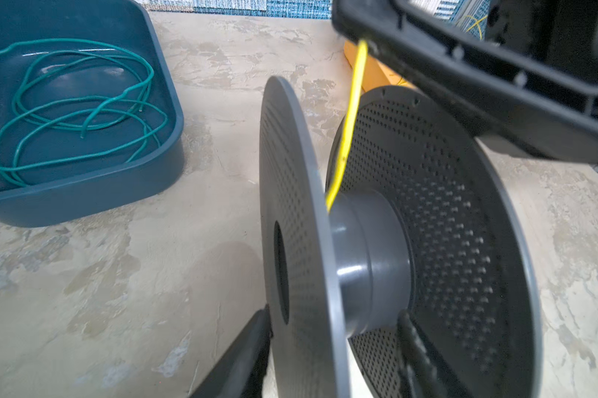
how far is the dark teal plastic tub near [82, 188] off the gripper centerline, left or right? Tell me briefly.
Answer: 0.182m left, approximately.
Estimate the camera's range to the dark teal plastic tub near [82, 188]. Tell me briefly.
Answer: It's 0.182m away.
